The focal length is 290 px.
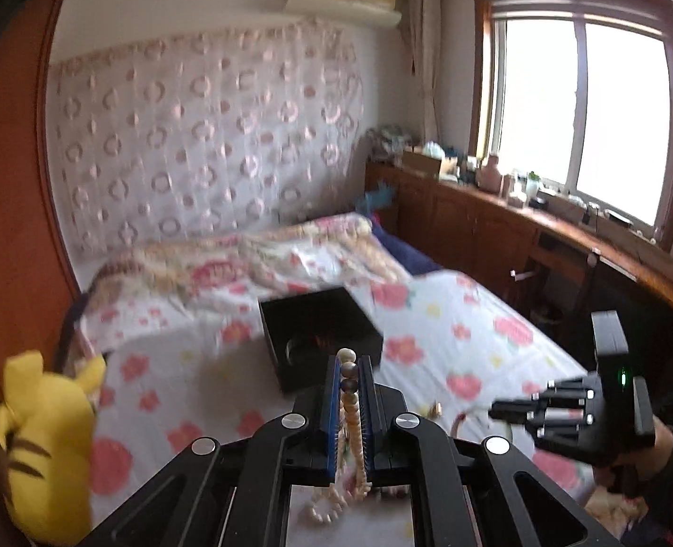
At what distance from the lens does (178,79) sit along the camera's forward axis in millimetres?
1375

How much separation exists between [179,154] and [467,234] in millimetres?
1902

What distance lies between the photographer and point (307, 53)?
5.409 ft

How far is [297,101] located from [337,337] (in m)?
1.97

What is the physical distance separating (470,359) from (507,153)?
1.96 metres

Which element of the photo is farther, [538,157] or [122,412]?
[538,157]

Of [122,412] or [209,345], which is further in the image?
[209,345]

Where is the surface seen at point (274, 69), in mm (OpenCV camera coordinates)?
(-444, -1429, 1628)

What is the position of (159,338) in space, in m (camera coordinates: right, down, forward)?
(-0.280, 0.097, 0.387)

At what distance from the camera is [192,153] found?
1.67 meters

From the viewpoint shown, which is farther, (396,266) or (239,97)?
(239,97)

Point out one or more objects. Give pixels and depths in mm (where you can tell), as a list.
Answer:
- pearl bead necklace (353, 413)
- black open box (319, 335): 399 mm
- yellow plush toy (43, 443)

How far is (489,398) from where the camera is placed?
0.999 ft

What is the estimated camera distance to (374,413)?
79mm

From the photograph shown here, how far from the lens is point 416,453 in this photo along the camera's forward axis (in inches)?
2.39

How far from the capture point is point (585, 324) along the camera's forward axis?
0.64 metres

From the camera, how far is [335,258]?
4.024 feet

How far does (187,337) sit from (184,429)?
0.538 feet
